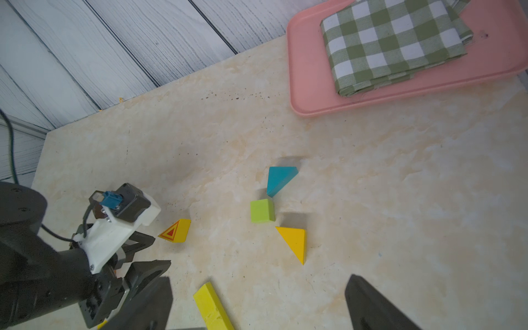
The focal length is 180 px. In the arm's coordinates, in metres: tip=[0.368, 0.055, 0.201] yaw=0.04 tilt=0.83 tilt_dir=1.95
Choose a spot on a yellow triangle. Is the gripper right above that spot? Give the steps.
Yellow triangle: at (294, 235)
Where the gripper would land: (303, 256)
Error right in the picture ~ -0.010 m
Error up in the picture ~ 0.023 m
Picture right, in the arm's axes = (cos(yaw), sin(yaw)) = (cos(0.04), sin(0.04)) = (0.999, 0.040)
Picture up, in the arm's axes = (-sin(yaw), cos(yaw)) = (-0.040, 0.999)
Move = error right * picture right + error up * picture up = -0.010 * (0.999, 0.040) + 0.023 * (-0.040, 0.999) = (-0.011, 0.023) m
Goal = tip + move = (0.368, 0.055) + (-0.011, 0.023) = (0.357, 0.078) m
Length of the move = sqrt((-0.011)**2 + 0.023**2) = 0.025 m
Lined up (within 0.02 m)? 0.025 >= 0.02, so no
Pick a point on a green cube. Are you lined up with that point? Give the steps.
Green cube: at (263, 210)
Where the gripper would land: (303, 256)
Error right in the picture ~ -0.054 m
Error up in the picture ~ 0.056 m
Picture right, in the arm's axes = (cos(yaw), sin(yaw)) = (cos(0.04), sin(0.04)) = (0.999, 0.040)
Picture up, in the arm's axes = (-sin(yaw), cos(yaw)) = (-0.040, 0.999)
Move = error right * picture right + error up * picture up = -0.054 * (0.999, 0.040) + 0.056 * (-0.040, 0.999) = (-0.056, 0.054) m
Goal = tip + move = (0.368, 0.055) + (-0.056, 0.054) = (0.312, 0.109) m
Length of the move = sqrt((-0.056)**2 + 0.054**2) = 0.078 m
Lined up (within 0.02 m)? 0.078 >= 0.02, so no
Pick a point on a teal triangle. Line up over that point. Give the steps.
Teal triangle: at (281, 174)
Where the gripper would land: (303, 256)
Error right in the picture ~ -0.025 m
Error up in the picture ~ 0.103 m
Picture right, in the arm's axes = (cos(yaw), sin(yaw)) = (cos(0.04), sin(0.04)) = (0.999, 0.040)
Picture up, in the arm's axes = (-sin(yaw), cos(yaw)) = (-0.040, 0.999)
Move = error right * picture right + error up * picture up = -0.025 * (0.999, 0.040) + 0.103 * (-0.040, 0.999) = (-0.029, 0.102) m
Goal = tip + move = (0.368, 0.055) + (-0.029, 0.102) = (0.339, 0.157) m
Length of the move = sqrt((-0.029)**2 + 0.102**2) = 0.106 m
Lined up before the move (within 0.02 m)? 0.106 >= 0.02, so no
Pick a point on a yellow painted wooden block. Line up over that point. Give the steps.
Yellow painted wooden block: at (175, 234)
Where the gripper would land: (303, 256)
Error right in the picture ~ -0.214 m
Error up in the picture ~ 0.025 m
Picture right, in the arm's axes = (cos(yaw), sin(yaw)) = (cos(0.04), sin(0.04)) = (0.999, 0.040)
Picture up, in the arm's axes = (-sin(yaw), cos(yaw)) = (-0.040, 0.999)
Move = error right * picture right + error up * picture up = -0.214 * (0.999, 0.040) + 0.025 * (-0.040, 0.999) = (-0.215, 0.016) m
Goal = tip + move = (0.368, 0.055) + (-0.215, 0.016) = (0.153, 0.071) m
Length of the move = sqrt((-0.215)**2 + 0.016**2) = 0.216 m
Lined up before the move (within 0.02 m)? 0.216 >= 0.02, so no
